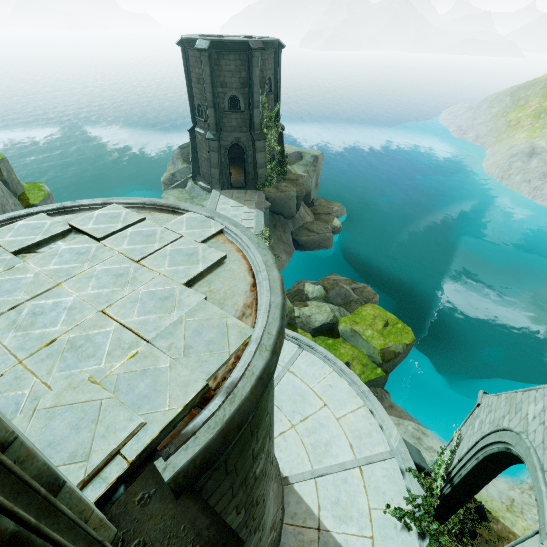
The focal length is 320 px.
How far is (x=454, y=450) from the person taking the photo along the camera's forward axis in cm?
1038

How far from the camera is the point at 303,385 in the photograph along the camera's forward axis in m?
12.1

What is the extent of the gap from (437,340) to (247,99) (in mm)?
25646

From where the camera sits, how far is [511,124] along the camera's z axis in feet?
170

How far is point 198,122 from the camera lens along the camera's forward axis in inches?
985

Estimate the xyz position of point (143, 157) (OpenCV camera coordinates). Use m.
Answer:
(-29.59, -26.51, 74.58)

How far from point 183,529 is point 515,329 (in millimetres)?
37737

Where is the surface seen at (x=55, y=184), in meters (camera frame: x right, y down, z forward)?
(-41.30, -16.89, 62.62)

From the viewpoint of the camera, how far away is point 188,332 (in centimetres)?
373

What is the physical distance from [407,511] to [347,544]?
185cm

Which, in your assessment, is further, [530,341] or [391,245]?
[391,245]

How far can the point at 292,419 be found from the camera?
1109 cm

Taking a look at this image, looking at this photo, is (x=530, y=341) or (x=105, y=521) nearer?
(x=105, y=521)

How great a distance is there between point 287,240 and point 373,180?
123 ft

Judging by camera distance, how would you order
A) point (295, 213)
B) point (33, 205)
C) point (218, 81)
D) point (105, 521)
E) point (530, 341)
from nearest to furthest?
point (105, 521), point (33, 205), point (218, 81), point (295, 213), point (530, 341)

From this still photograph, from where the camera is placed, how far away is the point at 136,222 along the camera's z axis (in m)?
5.79

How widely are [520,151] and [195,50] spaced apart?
42065 mm

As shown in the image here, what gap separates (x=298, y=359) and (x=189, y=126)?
70.0 ft

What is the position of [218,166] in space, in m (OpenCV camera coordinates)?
(-4.20, -8.25, 24.94)

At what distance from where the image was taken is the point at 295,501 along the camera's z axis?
918 cm

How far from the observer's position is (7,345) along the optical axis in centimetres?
357

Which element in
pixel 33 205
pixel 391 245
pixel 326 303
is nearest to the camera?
pixel 33 205

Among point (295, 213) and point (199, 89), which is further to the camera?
point (295, 213)
